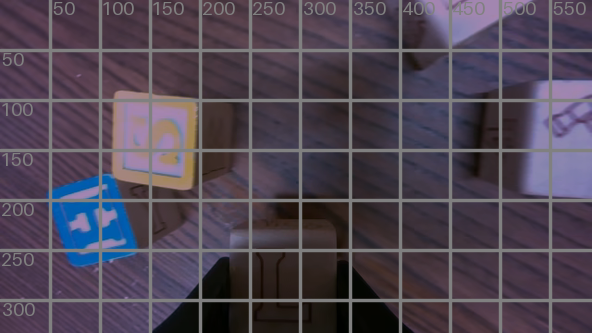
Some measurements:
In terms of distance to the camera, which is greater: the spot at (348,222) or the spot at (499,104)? The spot at (348,222)
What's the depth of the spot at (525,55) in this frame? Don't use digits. One hundred two millimetres
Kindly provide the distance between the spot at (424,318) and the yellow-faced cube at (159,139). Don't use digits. One hundred twenty-one millimetres
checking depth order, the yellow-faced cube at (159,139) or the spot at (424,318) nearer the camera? The yellow-faced cube at (159,139)
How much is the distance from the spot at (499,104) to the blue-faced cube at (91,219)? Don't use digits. One hundred forty-four millimetres
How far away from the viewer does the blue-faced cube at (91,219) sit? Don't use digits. One hundred seven millimetres
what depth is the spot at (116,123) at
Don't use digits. One hundred millimetres
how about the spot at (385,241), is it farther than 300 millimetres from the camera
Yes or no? No
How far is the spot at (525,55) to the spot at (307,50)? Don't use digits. Seventy-six millimetres
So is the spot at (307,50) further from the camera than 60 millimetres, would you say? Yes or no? Yes
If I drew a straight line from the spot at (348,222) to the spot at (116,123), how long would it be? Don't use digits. Ninety-two millimetres
